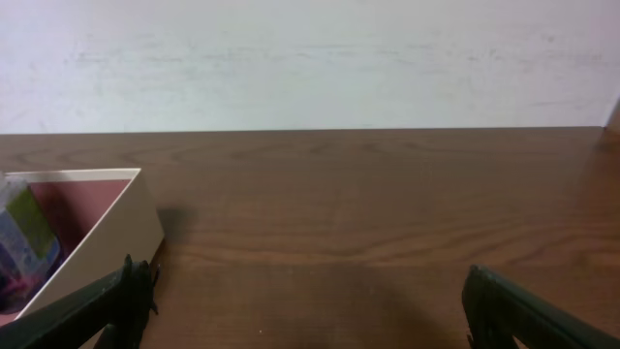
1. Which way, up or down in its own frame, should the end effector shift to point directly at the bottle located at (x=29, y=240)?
Move down.
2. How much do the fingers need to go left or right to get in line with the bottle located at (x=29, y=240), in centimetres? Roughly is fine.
About 25 centimetres left, I think.
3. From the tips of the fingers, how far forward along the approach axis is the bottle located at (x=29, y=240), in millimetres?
That'd be 156 millimetres.
